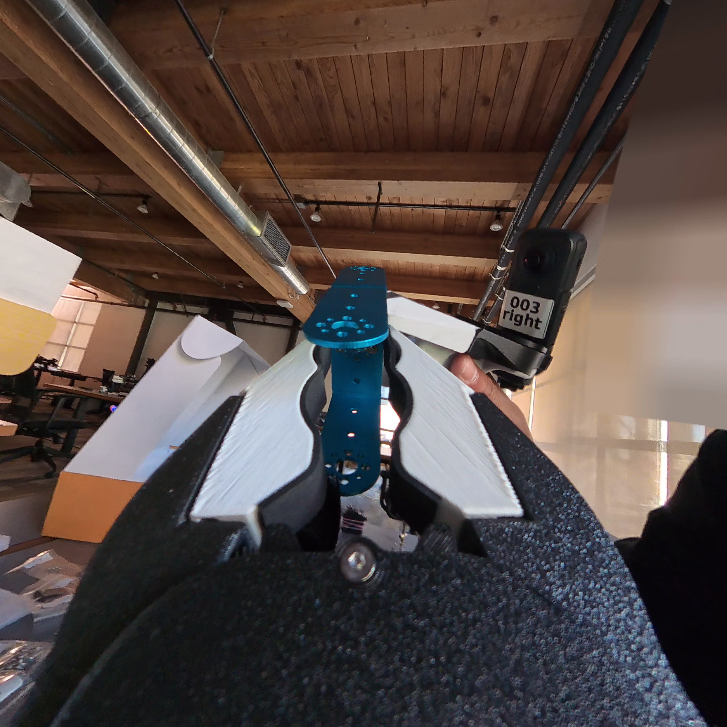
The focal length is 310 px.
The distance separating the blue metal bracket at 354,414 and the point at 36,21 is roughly 333.9 cm.
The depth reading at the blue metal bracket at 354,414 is 13.3 cm.
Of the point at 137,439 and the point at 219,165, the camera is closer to the point at 137,439.
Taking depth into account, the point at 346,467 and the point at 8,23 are 323.9 cm apart.
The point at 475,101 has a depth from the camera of 233.1 cm.
